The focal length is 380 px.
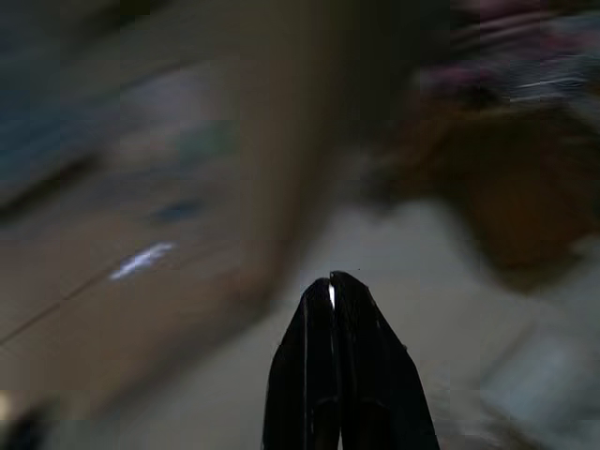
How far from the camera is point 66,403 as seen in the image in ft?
2.528

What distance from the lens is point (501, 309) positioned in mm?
862

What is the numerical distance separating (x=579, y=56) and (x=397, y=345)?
1088mm

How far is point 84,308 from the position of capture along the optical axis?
0.836 metres

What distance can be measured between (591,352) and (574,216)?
0.297 meters

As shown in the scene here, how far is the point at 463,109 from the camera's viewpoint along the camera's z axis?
0.815 m

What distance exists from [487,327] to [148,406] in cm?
75.4

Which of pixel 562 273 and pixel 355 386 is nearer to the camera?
pixel 355 386

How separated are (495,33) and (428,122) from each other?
0.296 m

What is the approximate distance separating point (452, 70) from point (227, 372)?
2.726 ft

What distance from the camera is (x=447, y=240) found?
0.933 meters

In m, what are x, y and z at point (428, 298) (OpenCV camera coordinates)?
(0.305, 0.180, 0.881)

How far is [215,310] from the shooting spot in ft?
2.804

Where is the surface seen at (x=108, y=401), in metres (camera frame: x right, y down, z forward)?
(-0.393, 0.372, 0.775)

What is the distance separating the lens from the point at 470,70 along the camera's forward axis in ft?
2.769

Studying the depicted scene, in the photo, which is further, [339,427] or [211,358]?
[211,358]

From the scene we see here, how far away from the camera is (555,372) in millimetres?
794

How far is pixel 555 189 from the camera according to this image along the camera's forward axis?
2.757ft

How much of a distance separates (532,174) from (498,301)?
0.985 ft

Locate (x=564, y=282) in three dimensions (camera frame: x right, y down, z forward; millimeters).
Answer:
(619, 142, 870)

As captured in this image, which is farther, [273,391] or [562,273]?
[562,273]
